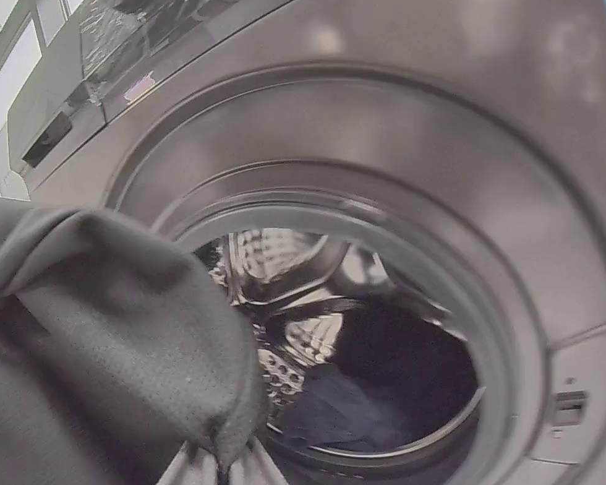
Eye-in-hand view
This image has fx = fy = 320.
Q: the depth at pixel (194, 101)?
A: Pixel (194, 101) appears at a camera distance of 18.4 cm.
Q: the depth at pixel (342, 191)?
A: Pixel (342, 191) appears at a camera distance of 17.8 cm.
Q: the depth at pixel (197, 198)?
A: Pixel (197, 198) appears at a camera distance of 21.5 cm.
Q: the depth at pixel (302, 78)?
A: Pixel (302, 78) appears at a camera distance of 16.0 cm.
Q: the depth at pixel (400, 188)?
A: Pixel (400, 188) appears at a camera distance of 16.8 cm.
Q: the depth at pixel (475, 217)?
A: Pixel (475, 217) appears at a camera distance of 15.7 cm.
